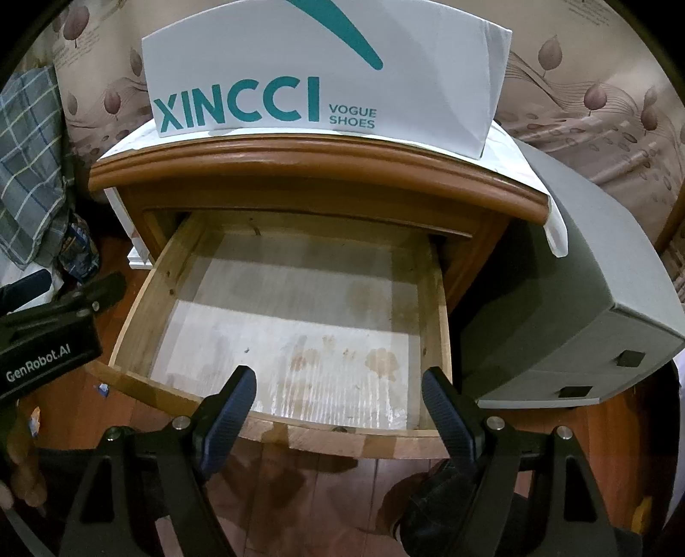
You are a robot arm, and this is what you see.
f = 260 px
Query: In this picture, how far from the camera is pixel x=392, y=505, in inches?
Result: 15.0
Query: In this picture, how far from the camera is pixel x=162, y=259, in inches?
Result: 11.4
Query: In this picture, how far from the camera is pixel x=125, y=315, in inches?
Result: 23.2
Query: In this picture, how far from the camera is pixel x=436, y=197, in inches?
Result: 8.0
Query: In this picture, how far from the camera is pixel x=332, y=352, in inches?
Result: 12.1
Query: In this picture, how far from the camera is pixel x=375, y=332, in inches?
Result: 12.8
